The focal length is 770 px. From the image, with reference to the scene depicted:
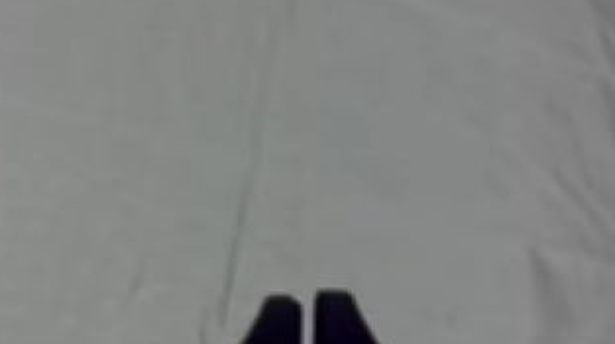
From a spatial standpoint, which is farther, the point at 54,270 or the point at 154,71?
the point at 154,71

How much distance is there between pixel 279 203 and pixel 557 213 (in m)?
0.144

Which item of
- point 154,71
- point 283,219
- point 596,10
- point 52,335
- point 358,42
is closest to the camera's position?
point 52,335

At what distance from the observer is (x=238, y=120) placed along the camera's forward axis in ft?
1.223

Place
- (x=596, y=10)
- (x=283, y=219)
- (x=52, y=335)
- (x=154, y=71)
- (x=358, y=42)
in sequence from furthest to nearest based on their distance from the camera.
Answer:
1. (x=596, y=10)
2. (x=358, y=42)
3. (x=154, y=71)
4. (x=283, y=219)
5. (x=52, y=335)

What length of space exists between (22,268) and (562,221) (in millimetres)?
259

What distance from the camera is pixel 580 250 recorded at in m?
0.362

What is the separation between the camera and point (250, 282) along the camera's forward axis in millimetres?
311

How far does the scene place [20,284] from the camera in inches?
11.33

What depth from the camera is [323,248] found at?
33.0 cm

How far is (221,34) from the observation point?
415 mm

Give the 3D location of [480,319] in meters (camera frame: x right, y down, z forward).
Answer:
(0.075, 0.064, 0.323)

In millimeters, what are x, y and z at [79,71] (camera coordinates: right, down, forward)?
(-115, -50, 372)

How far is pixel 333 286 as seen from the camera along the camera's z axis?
315 mm

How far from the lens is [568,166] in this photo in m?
0.403

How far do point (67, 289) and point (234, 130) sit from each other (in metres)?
0.119

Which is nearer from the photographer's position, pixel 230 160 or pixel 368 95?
pixel 230 160

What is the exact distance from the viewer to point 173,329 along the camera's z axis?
0.947 ft

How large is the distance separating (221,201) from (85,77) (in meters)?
0.100

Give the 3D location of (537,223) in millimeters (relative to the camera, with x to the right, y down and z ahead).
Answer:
(114, 26, 368)

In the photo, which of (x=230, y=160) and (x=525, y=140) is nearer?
(x=230, y=160)

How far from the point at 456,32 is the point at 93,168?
24.6cm

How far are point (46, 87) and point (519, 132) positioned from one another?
25.3cm
